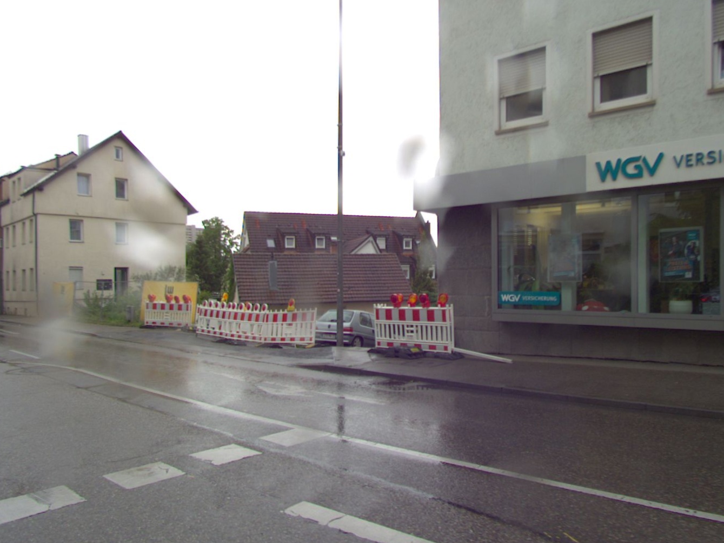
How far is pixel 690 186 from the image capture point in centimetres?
884

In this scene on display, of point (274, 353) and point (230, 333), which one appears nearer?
point (274, 353)

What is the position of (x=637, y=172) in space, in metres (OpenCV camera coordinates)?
(4.61, -1.61, 9.09)

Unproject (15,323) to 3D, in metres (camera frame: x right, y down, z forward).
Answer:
(-19.78, 2.88, 30.76)

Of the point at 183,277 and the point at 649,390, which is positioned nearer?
the point at 649,390

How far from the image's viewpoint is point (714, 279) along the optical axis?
8661 mm

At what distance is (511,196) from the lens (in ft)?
34.6

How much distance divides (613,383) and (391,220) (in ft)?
154

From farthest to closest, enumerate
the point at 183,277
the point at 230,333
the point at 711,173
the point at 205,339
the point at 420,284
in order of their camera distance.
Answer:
1. the point at 420,284
2. the point at 183,277
3. the point at 205,339
4. the point at 230,333
5. the point at 711,173

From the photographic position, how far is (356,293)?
33585 millimetres

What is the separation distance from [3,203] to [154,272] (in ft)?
44.3

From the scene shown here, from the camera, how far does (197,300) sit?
22437 millimetres

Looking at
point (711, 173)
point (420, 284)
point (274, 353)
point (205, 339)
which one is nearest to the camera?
point (711, 173)

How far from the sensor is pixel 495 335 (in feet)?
37.2

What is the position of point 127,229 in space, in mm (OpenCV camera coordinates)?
(-15738, -2766, 36295)

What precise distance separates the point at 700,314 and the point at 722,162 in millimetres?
2337

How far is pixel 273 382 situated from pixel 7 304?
31465mm

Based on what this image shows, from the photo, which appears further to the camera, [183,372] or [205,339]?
[183,372]

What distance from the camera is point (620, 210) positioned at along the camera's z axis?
15897 mm

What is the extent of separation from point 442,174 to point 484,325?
342 cm

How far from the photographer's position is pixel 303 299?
3212cm

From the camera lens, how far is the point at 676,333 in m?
9.22

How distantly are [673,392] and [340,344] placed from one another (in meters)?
9.81
